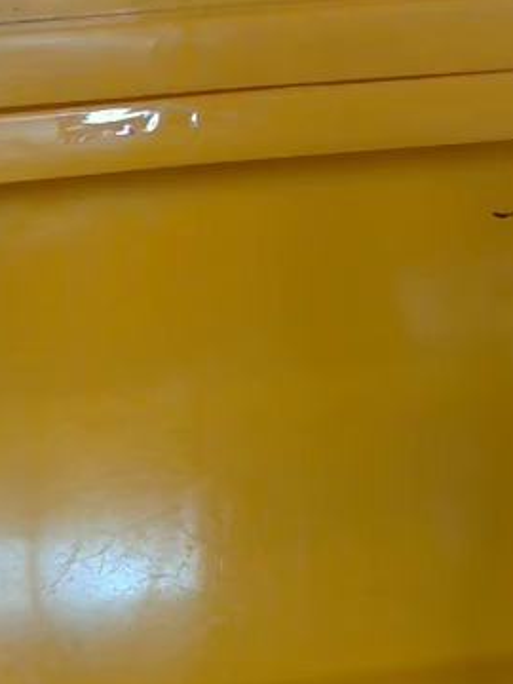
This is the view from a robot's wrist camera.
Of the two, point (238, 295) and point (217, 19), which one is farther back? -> point (238, 295)
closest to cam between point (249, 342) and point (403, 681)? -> point (249, 342)
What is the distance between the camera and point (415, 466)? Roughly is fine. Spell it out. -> twenty-eight centimetres
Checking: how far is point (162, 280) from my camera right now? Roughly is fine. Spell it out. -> twenty-five centimetres
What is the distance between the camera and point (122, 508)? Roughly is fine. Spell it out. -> twenty-eight centimetres
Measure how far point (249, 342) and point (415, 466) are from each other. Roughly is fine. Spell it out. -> eight centimetres
